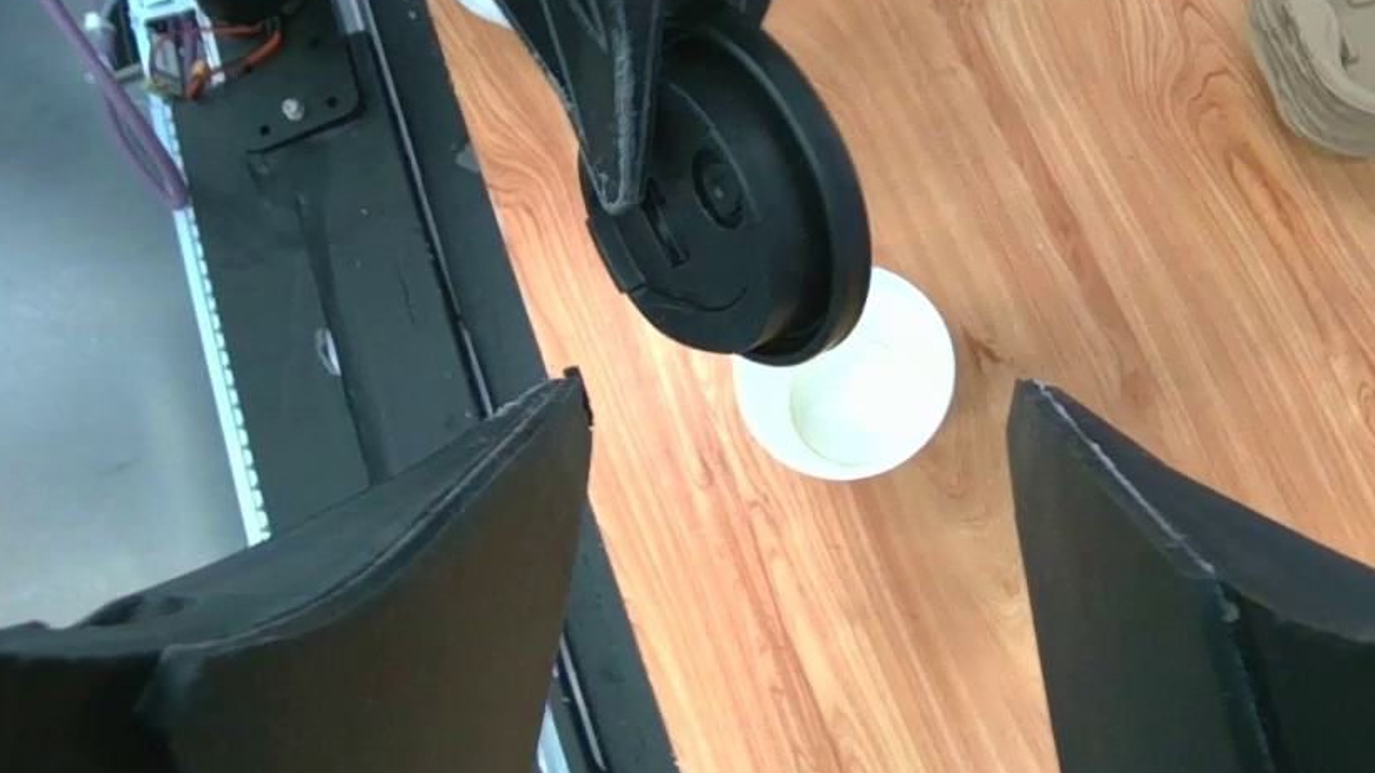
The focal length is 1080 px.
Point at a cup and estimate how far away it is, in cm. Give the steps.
Position in the image: (847, 412)
Edge pixels: (764, 447), (946, 328)
Size in pixels = sqrt((946 - 764)^2 + (447 - 328)^2) = 217 px
Real size: about 8.7 cm
Depth = focal length * real size / size in pixels = 1080 * 8.7 / 217 = 43.3 cm
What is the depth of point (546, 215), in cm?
56.7
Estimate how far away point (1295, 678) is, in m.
0.063
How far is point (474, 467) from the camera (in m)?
0.110
